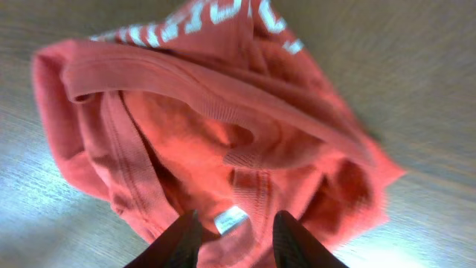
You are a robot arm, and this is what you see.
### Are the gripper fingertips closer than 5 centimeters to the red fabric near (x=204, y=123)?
no

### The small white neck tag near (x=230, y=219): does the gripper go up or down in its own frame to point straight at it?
down

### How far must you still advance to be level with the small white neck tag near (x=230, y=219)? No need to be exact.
approx. 6 centimeters

